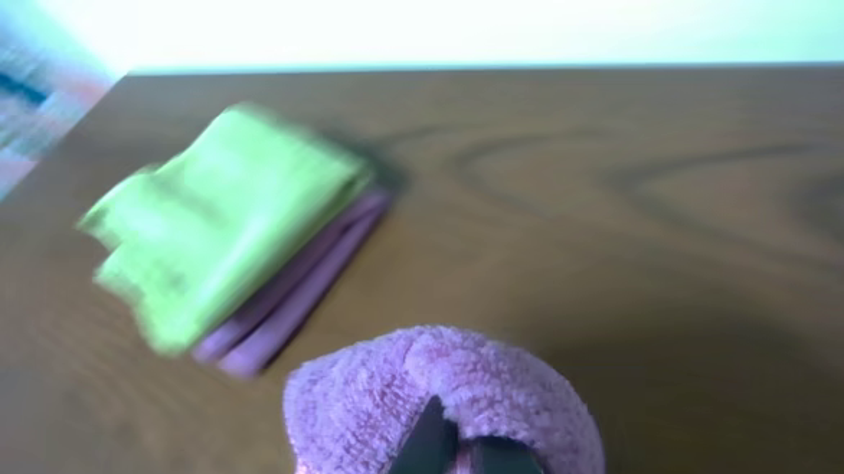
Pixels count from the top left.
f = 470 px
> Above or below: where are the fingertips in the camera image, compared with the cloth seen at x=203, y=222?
below
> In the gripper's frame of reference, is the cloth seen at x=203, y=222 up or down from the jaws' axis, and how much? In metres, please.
down by 0.030
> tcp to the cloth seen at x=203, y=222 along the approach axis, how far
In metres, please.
0.202
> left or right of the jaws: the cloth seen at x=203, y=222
left
